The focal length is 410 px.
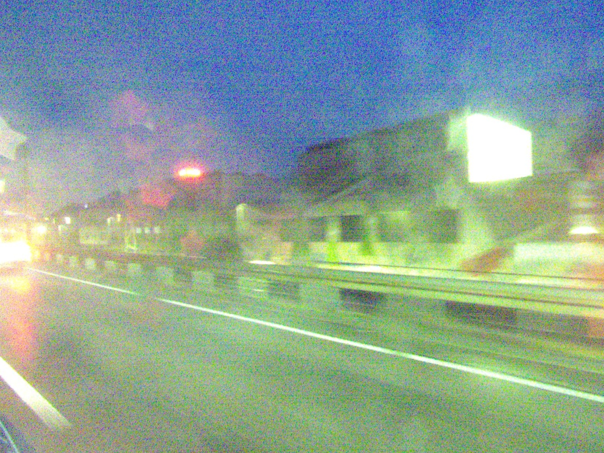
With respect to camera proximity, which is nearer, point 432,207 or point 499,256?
point 499,256

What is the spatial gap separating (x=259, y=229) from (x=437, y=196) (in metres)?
25.6

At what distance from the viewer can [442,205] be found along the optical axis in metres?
31.5

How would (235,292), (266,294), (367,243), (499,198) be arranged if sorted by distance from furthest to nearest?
(367,243) > (499,198) > (235,292) > (266,294)

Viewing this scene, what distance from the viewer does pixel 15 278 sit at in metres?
14.0

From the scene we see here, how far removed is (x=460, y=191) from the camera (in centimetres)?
3035

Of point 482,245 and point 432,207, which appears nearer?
point 482,245

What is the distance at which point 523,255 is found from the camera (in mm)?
26896

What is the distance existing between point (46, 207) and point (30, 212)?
1453 mm

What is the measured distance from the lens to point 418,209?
33416 mm

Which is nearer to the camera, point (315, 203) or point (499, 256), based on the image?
point (499, 256)

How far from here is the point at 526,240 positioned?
26692 millimetres

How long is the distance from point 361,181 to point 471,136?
443 inches

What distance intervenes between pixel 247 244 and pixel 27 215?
23319 mm

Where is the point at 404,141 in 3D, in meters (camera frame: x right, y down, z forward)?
(8.70, -6.97, 34.24)

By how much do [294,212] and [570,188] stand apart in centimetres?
2797

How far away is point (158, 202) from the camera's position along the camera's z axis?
77267mm

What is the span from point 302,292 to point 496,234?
15.5m

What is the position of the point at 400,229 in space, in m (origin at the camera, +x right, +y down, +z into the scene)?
(8.43, 0.24, 34.71)

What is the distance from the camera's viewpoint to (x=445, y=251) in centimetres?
3147

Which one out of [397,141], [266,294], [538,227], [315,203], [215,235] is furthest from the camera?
[215,235]

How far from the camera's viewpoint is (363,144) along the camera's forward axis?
37.8m

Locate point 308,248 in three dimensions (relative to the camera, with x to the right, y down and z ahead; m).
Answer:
(0.76, 2.34, 44.49)
